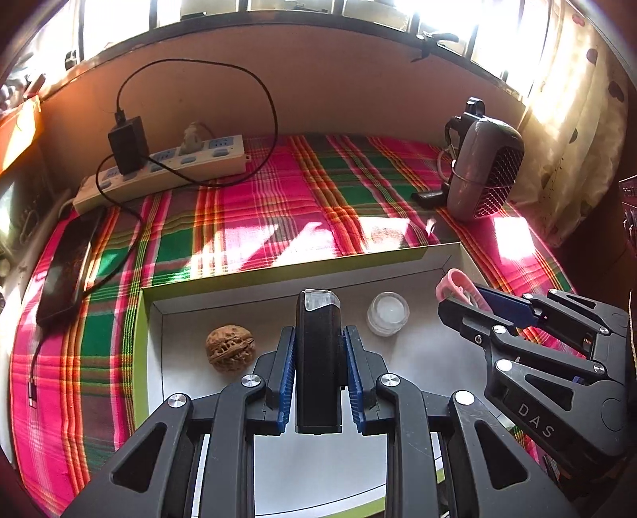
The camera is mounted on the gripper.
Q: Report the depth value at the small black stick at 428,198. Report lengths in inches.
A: 10.6 in
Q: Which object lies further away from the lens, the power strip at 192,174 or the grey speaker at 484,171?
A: The power strip
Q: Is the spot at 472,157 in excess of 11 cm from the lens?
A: Yep
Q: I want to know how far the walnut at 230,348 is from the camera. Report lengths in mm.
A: 122 mm
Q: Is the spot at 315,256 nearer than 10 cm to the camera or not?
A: Nope
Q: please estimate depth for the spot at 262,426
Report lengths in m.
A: 0.063 m
